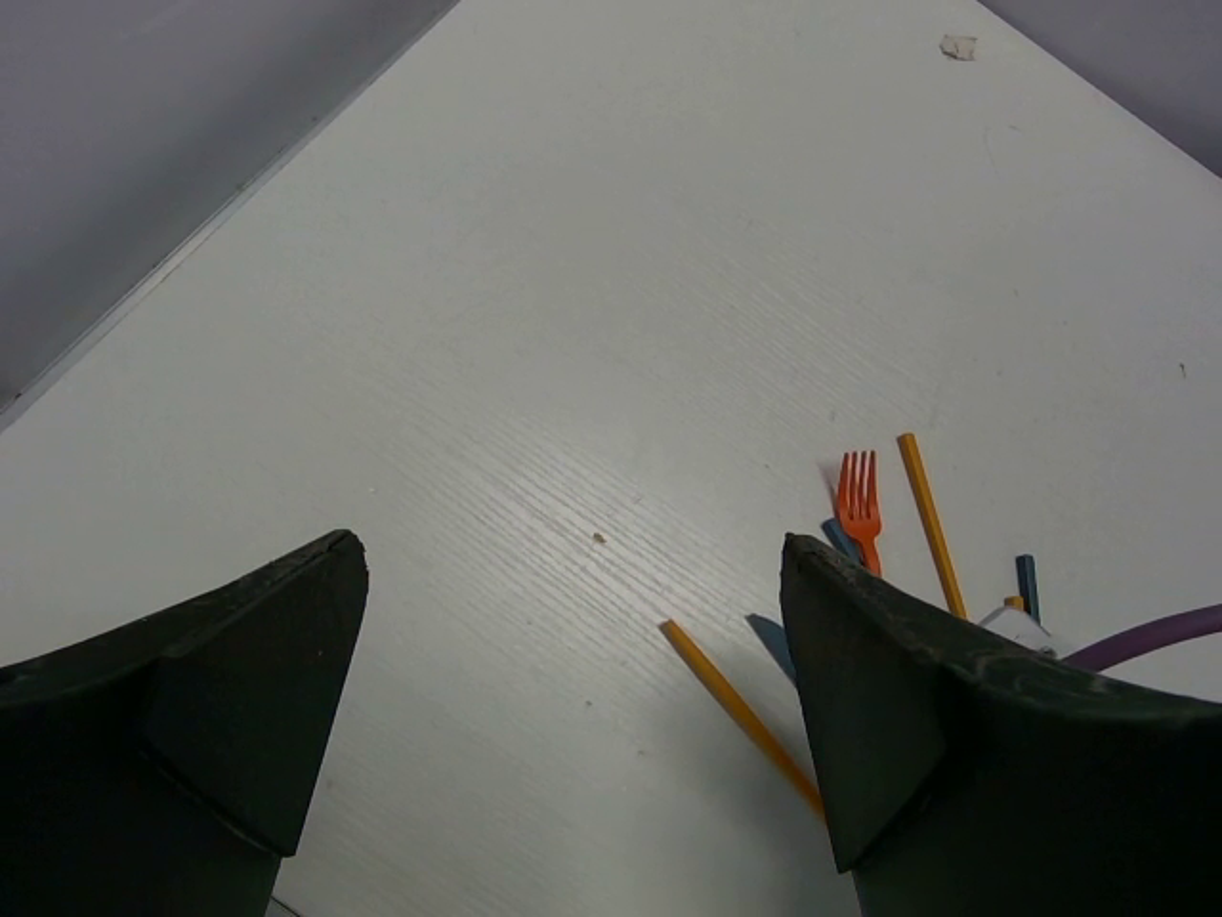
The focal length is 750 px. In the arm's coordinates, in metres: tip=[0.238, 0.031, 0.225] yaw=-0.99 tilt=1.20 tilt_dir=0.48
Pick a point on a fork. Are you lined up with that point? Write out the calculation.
Fork: pixel (860, 516)
Spot straight below the gripper: (478, 636)
Error right in the image ≈ 0.201 m
Error up in the image ≈ 0.066 m
Image right, in the arm's axes = (cos(yaw), sin(yaw)) = (cos(-0.99), sin(-0.99)) = (0.549, -0.836)
Image up, in the arm's axes = (-sin(yaw), cos(yaw)) = (0.836, 0.549)
Move = error right × image right + error up × image up = 0.201 × (0.549, -0.836) + 0.066 × (0.836, 0.549) = (0.166, -0.132) m
New position = tip + move = (0.238, 0.031) + (0.166, -0.132) = (0.404, -0.101) m
Length of the move = √(0.166² + (-0.132)²) = 0.212 m
Lined up (within 0.02 m)? 0.212 ≥ 0.02, so no
